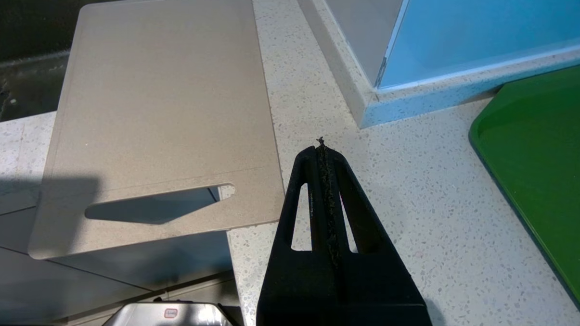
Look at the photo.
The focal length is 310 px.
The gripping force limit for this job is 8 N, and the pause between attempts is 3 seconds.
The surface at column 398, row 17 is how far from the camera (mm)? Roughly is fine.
I'd say 261 mm.

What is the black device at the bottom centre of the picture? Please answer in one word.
Gripper

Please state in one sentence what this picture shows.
The picture shows a black gripper above a speckled pale countertop, with a flat beige board on the left and part of a green object on the right.

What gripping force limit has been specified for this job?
The specified gripping force limit is 8 N.

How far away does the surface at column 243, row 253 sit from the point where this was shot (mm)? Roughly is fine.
I'd say 285 mm.

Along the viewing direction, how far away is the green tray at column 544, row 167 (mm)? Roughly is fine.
Somewhere near 344 mm.

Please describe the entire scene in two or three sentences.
A black gripper extends upward from the bottom of the view over a light, speckled countertop. A flat beige board with a slot in it overhangs the counter edge on the left, and a green tray-like object is partly visible on the right. A light blue surface rises behind the counter at the upper right.

